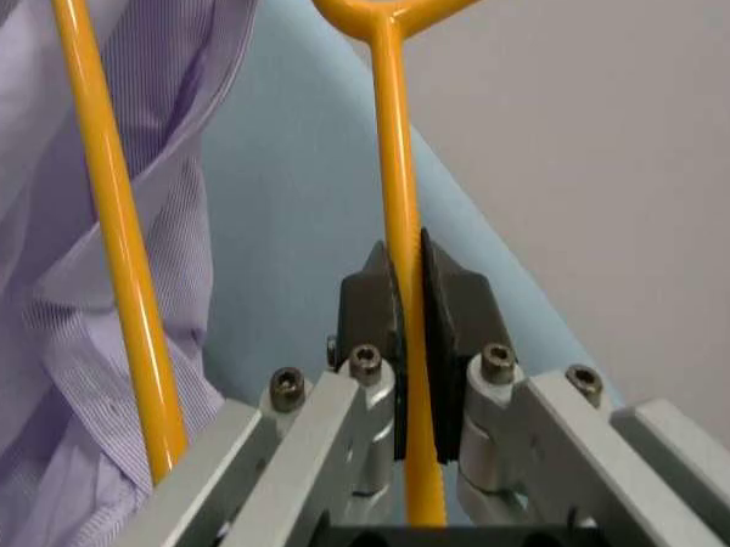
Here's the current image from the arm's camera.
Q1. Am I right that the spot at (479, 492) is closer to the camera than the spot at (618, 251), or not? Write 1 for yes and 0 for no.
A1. 1

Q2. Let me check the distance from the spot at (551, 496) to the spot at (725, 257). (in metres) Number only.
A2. 0.625

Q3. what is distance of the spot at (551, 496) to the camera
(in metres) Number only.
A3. 0.070

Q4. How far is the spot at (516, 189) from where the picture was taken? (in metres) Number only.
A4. 0.583

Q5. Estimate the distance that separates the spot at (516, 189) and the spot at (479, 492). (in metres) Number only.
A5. 0.545

